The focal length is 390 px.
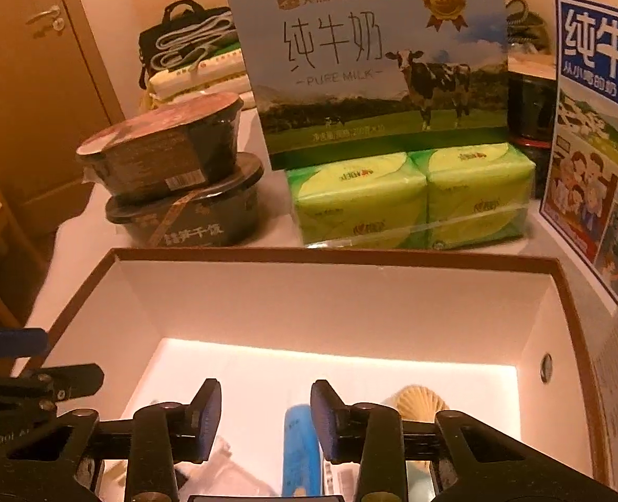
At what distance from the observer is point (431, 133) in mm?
395

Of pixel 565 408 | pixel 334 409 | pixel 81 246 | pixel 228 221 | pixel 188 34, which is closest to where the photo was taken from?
pixel 334 409

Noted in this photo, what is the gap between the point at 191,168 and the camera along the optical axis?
424 millimetres

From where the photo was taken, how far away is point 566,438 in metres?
0.17

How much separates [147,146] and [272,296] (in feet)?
0.75

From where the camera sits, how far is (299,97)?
365 millimetres

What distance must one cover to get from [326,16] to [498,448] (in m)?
0.36

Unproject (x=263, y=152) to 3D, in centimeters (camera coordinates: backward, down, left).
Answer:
(-48.6, -12.5, 5.6)

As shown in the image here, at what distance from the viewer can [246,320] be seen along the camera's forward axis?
0.32m

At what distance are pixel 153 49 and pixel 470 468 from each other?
1472 millimetres

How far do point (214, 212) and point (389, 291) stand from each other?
254 millimetres

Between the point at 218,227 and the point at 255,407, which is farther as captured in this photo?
the point at 218,227

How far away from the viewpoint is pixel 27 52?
1173 millimetres

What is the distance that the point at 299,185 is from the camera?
37.8 cm

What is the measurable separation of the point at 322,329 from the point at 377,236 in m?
0.12

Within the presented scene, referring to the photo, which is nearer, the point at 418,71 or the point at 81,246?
the point at 418,71

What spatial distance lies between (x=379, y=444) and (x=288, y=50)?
0.35 metres

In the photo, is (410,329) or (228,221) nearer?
(410,329)

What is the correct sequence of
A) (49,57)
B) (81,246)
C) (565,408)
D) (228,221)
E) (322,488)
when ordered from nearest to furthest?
1. (565,408)
2. (322,488)
3. (228,221)
4. (81,246)
5. (49,57)

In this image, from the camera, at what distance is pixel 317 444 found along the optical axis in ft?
0.80

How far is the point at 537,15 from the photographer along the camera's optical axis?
989 mm

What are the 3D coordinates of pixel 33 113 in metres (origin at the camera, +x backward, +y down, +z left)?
(-1.338, -0.653, 1.177)

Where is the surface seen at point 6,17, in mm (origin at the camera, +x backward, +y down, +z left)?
(-1042, -1037, 1188)
